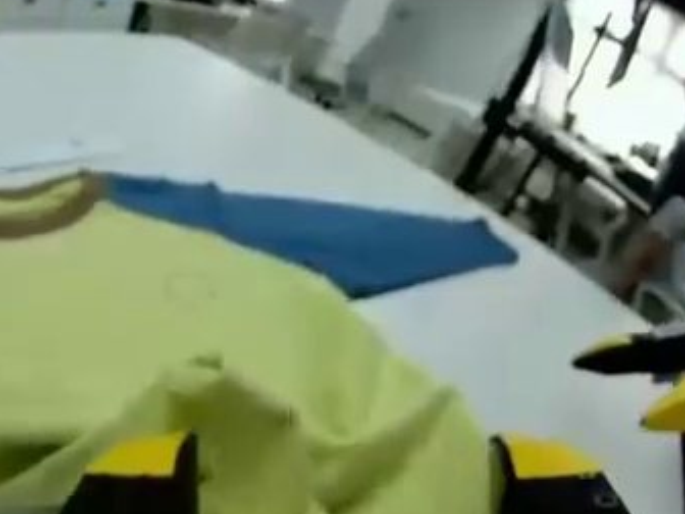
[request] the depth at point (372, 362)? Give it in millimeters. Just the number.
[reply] 222
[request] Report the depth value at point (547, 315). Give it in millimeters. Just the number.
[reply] 400
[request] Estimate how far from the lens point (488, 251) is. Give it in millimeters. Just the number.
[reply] 469
